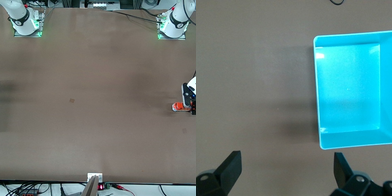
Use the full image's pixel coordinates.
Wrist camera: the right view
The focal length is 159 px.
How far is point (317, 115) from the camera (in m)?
0.552
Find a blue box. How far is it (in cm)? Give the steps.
Location: (391, 87)
Edge pixels: (357, 33), (364, 145)
Span in the image = sqrt((364 - 357)^2 + (145 - 33)^2) = 112 px
Actual span ≈ 32.5 cm
Distance from the camera = focal length * actual span / span in the image = 159 * 32.5 / 112 = 46.1 cm
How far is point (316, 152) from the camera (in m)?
0.571
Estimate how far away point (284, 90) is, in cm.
53.7
